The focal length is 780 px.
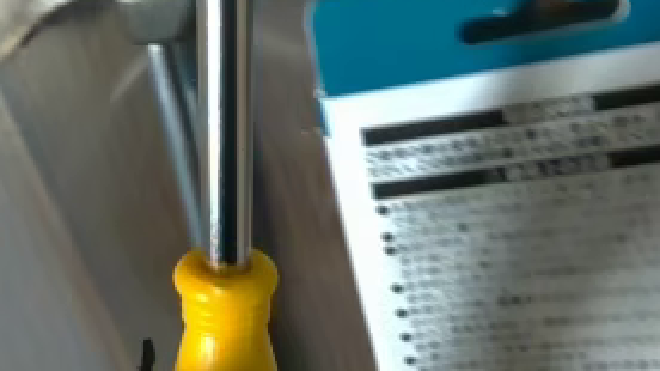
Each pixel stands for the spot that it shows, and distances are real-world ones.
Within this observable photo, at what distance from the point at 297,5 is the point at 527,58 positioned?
0.05 meters

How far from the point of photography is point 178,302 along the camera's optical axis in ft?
0.64

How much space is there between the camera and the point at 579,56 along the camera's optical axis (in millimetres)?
129

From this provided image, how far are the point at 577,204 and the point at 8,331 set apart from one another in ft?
0.49

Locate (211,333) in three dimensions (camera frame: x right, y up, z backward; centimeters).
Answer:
(-1.2, -1.5, -7.7)

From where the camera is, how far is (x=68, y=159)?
18.0cm

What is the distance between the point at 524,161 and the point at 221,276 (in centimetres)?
7.5

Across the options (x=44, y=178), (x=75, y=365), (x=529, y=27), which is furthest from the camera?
(x=75, y=365)

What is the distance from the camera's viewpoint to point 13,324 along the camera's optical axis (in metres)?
0.20

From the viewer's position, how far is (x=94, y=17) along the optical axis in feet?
0.54

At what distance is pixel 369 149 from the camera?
13.9 centimetres

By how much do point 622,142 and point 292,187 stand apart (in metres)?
0.07

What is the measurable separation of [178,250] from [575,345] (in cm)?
9.1

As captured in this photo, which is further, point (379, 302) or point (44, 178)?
point (44, 178)

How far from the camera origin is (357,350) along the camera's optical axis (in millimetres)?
196

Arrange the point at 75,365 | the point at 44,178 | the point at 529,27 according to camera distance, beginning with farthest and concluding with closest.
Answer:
the point at 75,365 → the point at 44,178 → the point at 529,27

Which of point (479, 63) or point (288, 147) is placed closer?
point (479, 63)

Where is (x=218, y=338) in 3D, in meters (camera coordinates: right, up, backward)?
(-0.011, -0.015, -0.077)

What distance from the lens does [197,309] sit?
0.254ft

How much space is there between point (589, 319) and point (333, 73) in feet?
0.22

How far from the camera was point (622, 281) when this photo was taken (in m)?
0.15

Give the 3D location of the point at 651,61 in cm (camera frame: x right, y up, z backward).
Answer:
(4.9, 2.0, -12.9)
